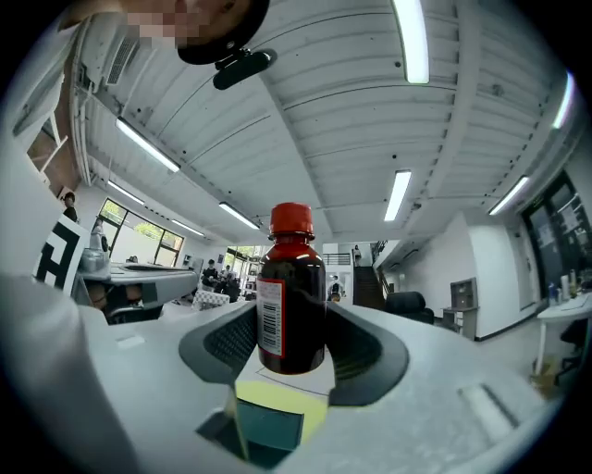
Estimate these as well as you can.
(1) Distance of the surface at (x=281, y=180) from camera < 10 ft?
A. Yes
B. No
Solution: A
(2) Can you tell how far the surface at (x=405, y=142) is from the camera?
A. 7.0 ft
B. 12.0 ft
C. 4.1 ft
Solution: C
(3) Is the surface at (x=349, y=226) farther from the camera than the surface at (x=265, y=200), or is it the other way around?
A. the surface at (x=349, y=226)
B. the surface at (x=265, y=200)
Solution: A
